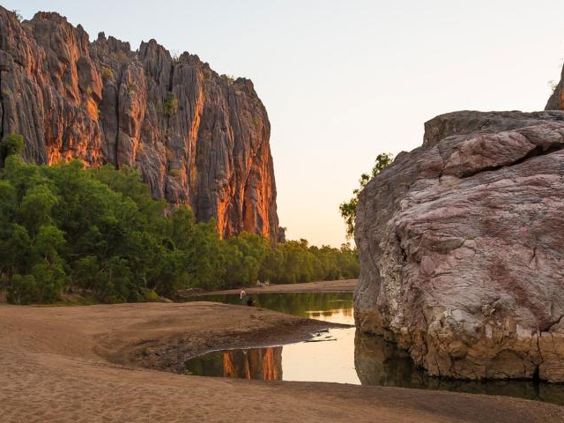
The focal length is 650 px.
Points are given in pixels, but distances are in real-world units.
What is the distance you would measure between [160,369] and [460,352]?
9.08 metres

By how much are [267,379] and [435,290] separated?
216 inches

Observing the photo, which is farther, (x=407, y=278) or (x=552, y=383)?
(x=407, y=278)

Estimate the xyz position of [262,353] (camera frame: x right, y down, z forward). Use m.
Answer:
(-0.82, 5.46, 25.05)

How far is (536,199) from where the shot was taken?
18.5 m

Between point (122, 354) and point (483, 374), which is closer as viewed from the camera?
point (483, 374)

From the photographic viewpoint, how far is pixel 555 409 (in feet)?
44.9

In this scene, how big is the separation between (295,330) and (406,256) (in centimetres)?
1436

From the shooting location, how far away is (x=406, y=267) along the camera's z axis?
67.5ft

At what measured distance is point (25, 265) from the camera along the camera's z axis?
135ft

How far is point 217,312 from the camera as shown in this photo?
37723 mm

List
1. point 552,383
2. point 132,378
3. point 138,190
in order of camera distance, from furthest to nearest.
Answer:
point 138,190 → point 552,383 → point 132,378

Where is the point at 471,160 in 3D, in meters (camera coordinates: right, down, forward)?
(6.25, -1.68, 22.10)

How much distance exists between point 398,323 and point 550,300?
18.8 feet

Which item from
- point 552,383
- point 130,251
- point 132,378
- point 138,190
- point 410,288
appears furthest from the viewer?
point 138,190

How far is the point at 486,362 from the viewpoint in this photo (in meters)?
17.4

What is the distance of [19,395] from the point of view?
11.0m

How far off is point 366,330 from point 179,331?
8.48 metres

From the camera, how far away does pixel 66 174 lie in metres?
47.8

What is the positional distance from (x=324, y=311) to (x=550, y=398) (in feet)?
120

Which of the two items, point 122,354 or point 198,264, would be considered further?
point 198,264

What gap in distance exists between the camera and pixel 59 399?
10.9m

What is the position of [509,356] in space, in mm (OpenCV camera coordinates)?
(5842, 3752, 17242)
